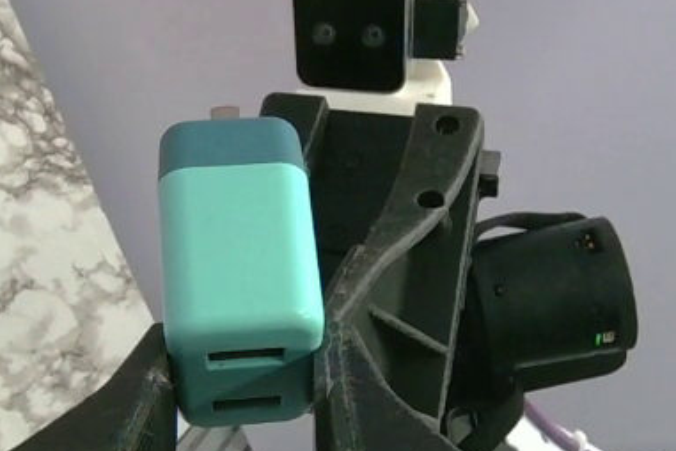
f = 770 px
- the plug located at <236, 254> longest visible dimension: 0.055 meters
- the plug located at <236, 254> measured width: 0.025 meters
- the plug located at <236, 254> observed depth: 0.127 meters
